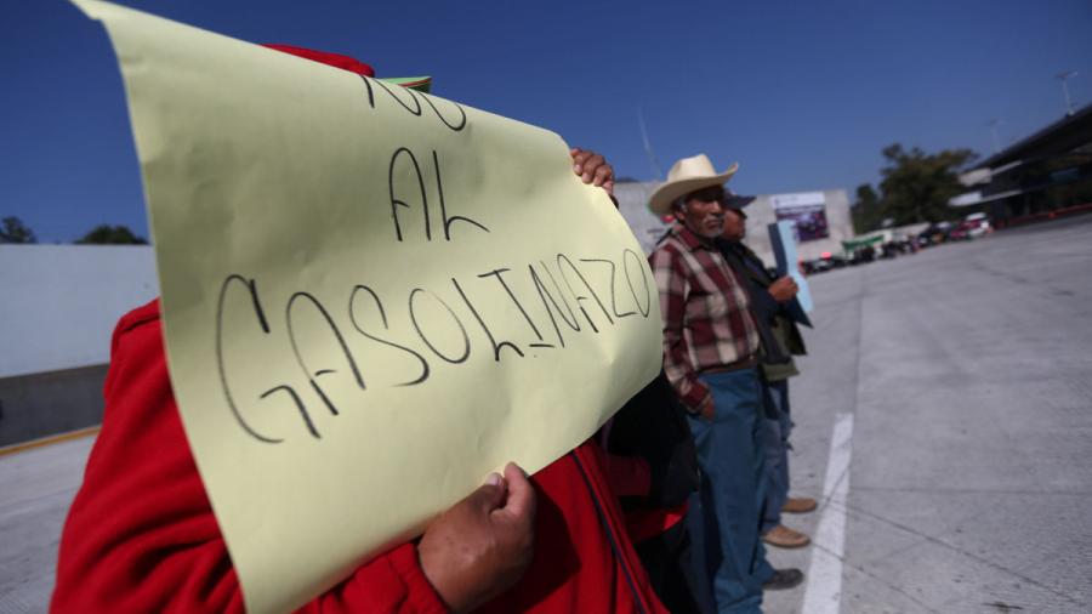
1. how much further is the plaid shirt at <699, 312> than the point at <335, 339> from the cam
1.345 m
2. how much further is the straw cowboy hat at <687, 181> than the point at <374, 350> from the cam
1.581 m
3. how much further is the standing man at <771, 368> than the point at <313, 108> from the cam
1.731 m
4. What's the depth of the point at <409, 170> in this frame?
0.950 m
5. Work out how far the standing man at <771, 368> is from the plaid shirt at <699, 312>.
0.605 m
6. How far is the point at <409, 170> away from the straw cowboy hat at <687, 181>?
1.701 m
